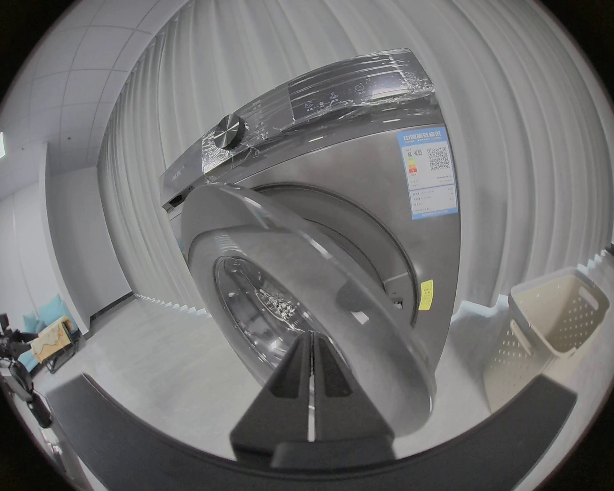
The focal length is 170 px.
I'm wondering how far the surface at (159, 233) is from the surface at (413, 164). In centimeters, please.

171.3

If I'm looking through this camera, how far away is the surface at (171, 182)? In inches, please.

12.0

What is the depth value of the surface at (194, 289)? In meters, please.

1.215

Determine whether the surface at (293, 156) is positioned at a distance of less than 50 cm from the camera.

Yes.

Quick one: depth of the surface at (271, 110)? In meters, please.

0.196

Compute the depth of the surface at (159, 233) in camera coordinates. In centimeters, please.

113.8

